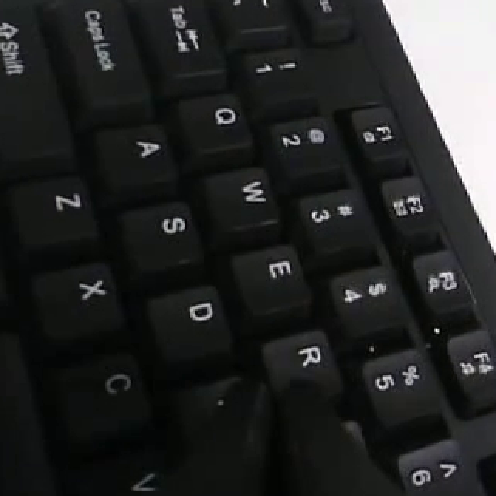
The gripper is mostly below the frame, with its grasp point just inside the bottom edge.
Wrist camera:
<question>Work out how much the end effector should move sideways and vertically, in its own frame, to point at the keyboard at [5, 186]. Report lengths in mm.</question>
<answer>left by 51, then up by 36</answer>
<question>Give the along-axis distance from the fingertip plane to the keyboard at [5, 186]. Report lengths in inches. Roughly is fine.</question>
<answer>2</answer>
